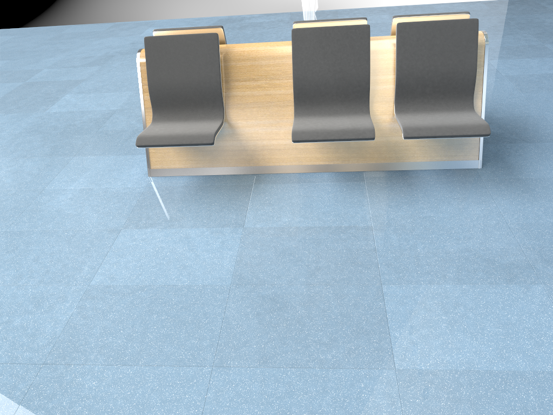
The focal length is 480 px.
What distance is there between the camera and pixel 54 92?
16.9 feet

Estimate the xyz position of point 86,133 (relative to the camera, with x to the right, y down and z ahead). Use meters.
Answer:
(-1.64, -0.64, 4.13)

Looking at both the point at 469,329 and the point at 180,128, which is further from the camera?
the point at 180,128

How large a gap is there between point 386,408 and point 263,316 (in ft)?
2.22

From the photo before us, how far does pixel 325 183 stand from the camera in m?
3.14

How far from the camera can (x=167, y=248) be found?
8.77 feet

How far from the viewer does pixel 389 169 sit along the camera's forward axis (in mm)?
3228

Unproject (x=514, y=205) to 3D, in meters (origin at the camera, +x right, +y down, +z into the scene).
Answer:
(1.38, -0.01, 2.79)

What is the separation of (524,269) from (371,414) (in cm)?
114

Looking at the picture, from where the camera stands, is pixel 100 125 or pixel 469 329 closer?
pixel 469 329

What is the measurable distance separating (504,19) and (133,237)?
19.7 ft

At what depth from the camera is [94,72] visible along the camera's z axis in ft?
18.6

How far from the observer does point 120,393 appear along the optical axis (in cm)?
190

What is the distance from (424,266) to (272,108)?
1472 millimetres

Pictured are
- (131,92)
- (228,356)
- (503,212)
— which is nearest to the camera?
(228,356)

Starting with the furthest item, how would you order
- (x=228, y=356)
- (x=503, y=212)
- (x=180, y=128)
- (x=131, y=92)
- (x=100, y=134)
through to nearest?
(x=131, y=92) > (x=100, y=134) > (x=180, y=128) > (x=503, y=212) > (x=228, y=356)

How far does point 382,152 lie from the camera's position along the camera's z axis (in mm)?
3211

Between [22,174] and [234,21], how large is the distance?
4884 millimetres

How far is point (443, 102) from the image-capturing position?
3064mm

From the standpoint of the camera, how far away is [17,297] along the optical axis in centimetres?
242

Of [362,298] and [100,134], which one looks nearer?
[362,298]

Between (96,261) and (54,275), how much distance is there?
220mm

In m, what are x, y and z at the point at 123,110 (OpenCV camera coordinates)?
(-1.45, -0.92, 4.54)
